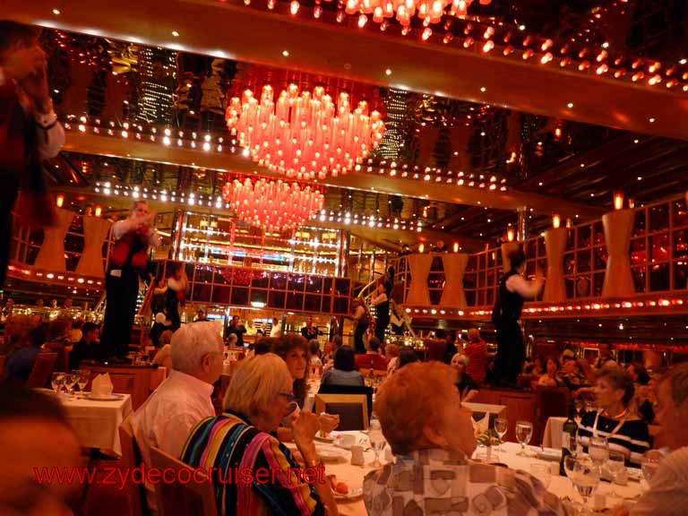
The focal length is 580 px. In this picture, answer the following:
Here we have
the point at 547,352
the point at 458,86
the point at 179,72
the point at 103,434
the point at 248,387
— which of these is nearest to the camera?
the point at 248,387

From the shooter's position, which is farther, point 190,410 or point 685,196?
point 685,196

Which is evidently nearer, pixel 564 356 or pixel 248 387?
pixel 248 387

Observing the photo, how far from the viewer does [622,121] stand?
28.3 ft

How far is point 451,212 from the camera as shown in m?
17.5

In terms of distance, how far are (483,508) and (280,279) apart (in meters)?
18.5

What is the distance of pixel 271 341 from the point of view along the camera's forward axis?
4949 millimetres

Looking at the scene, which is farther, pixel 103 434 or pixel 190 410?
pixel 103 434

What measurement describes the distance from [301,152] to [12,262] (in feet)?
35.3

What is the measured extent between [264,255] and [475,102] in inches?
513

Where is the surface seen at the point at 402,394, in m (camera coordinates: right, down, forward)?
(0.17, 0.39, 1.65)

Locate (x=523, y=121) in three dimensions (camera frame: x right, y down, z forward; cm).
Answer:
(319, -242, 1030)

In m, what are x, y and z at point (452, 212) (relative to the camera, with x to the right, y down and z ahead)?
(3.28, -1.36, 17.50)

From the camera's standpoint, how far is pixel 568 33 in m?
8.52

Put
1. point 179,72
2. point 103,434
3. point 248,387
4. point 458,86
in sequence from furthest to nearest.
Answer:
point 179,72 > point 458,86 > point 103,434 > point 248,387

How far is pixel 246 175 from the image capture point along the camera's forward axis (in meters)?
14.4

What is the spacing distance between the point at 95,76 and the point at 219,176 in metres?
5.96

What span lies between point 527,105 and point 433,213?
30.8ft

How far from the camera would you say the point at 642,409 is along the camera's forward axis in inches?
207

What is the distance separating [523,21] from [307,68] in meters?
3.45

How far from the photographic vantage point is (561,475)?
2633mm

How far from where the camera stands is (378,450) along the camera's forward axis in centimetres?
259

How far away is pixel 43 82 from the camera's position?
4.44ft
